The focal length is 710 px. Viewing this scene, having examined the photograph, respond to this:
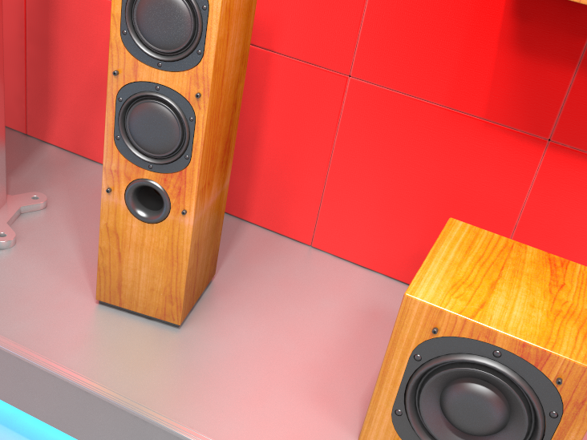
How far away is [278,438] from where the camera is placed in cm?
136

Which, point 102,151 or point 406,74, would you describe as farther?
point 102,151

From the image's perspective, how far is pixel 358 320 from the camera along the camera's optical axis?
1737 mm

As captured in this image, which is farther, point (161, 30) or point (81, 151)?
point (81, 151)

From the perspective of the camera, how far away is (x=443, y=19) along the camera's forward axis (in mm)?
1613

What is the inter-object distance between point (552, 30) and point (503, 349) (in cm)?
75

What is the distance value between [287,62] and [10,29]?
91cm

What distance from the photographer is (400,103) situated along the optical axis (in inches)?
68.1

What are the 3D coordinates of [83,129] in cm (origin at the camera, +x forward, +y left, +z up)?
(217, 63, 27)

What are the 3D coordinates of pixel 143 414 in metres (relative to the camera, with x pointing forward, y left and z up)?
(1.35, 0.28, -0.37)

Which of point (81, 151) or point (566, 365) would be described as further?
point (81, 151)

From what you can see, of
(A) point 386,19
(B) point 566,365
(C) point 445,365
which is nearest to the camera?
(B) point 566,365

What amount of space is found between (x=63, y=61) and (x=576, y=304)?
157 cm

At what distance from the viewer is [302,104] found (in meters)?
1.84

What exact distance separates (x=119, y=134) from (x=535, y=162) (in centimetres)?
94

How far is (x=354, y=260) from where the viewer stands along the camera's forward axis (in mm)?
1956

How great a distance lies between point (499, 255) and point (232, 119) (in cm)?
62

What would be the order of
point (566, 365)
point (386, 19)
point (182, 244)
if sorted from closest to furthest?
point (566, 365)
point (182, 244)
point (386, 19)

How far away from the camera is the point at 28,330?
4.91 ft

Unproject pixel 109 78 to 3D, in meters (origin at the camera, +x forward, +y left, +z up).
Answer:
(1.36, 0.35, 0.27)

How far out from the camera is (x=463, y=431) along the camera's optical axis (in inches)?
50.3

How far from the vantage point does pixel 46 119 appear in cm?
222

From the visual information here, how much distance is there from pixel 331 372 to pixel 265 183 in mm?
632
